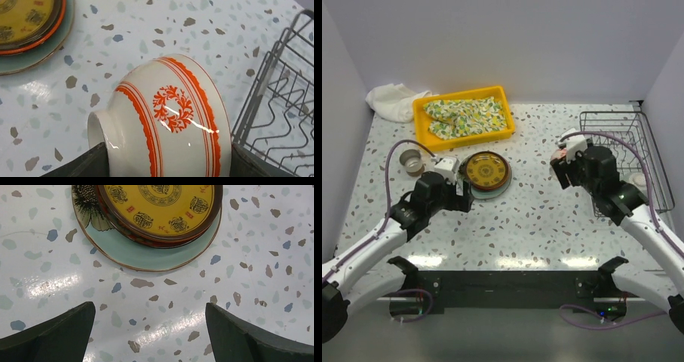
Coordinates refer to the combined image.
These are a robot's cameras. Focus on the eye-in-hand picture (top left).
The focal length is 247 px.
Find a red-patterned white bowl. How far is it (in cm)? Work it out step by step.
Pixel: (166, 132)
Edge pixels: (109, 169), (225, 111)
Apparent size = √((225 − 109)² + (169 − 111)²) = 130 px
Physical size ≈ 7.1 cm
Distance from the camera = focal length × physical size ÷ apparent size = 247 × 7.1 ÷ 130 = 13.5 cm
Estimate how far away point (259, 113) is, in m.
0.433
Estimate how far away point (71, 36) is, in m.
0.356
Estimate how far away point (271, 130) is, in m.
0.433
